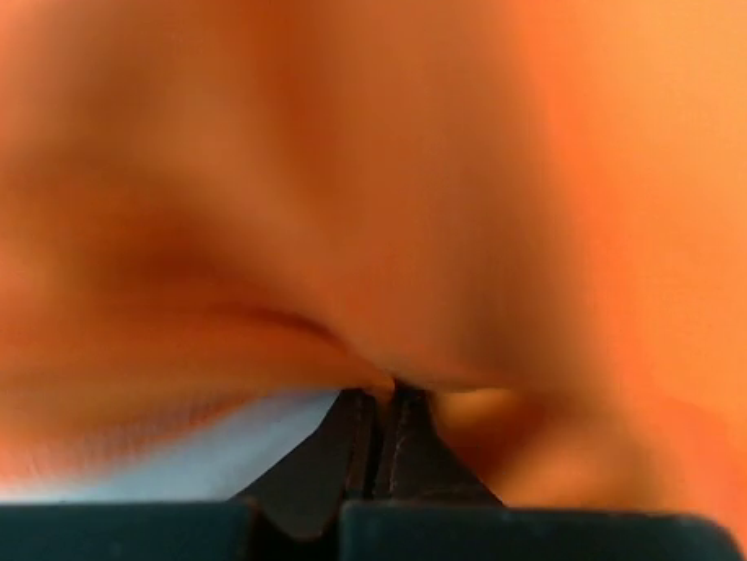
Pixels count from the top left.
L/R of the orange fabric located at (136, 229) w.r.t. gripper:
left
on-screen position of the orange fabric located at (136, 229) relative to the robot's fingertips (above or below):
above
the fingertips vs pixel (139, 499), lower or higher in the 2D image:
higher
